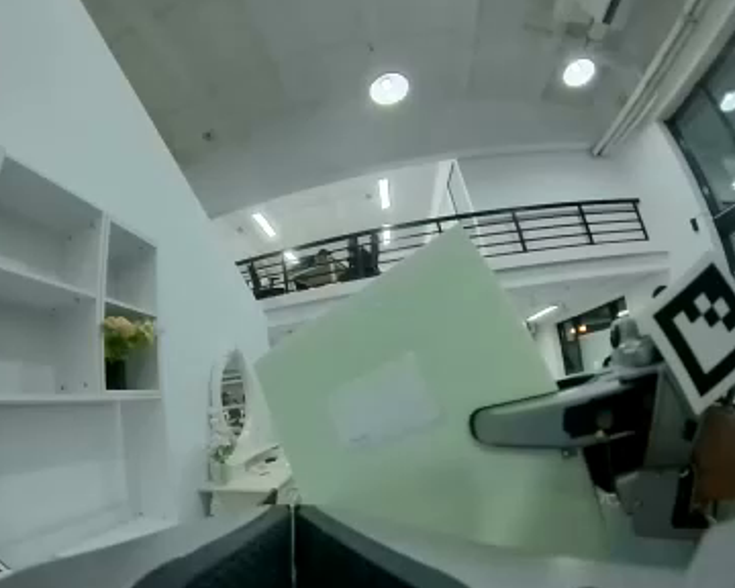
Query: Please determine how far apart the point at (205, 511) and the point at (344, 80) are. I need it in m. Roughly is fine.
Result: 5.5
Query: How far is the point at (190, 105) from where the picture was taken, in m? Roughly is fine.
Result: 3.8
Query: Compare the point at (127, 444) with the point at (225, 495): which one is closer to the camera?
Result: point at (127, 444)
